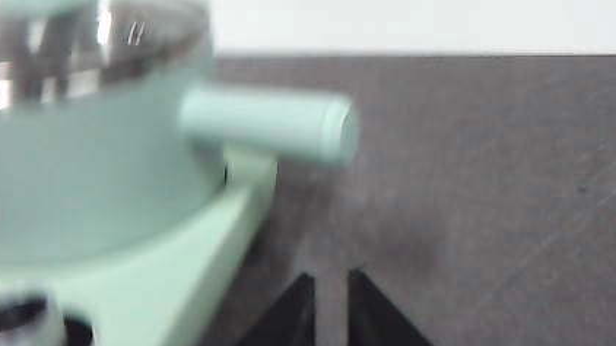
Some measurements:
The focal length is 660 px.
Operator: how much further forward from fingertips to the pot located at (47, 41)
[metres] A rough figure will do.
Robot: 0.22
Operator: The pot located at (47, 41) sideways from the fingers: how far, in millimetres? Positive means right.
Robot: -140
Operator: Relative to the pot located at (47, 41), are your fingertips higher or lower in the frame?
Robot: lower
